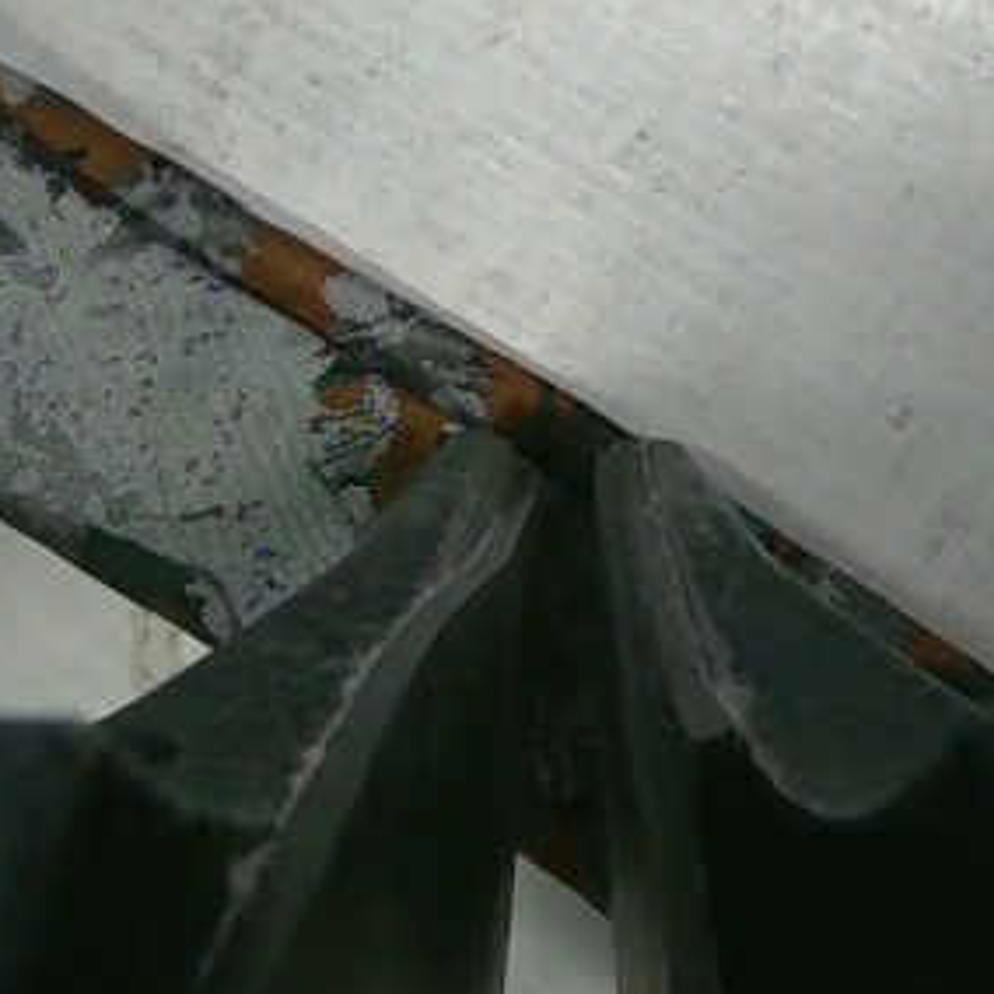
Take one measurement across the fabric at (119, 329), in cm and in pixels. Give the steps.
True span ≈ 3.9 cm
Opposite edges: (9, 519), (205, 184)
Apparent span = √((205 − 9)² + (519 − 184)²) = 388 px
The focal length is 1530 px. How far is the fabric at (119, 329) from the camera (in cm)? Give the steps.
Distance = focal length × true span ÷ apparent span = 1530 × 3.9 ÷ 388 = 15.4 cm
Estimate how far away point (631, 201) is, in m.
0.152
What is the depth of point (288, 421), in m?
0.152
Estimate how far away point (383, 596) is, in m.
0.098
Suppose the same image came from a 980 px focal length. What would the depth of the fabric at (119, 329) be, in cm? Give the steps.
Distance = focal length × true span ÷ apparent span = 980 × 3.9 ÷ 388 = 9.9 cm
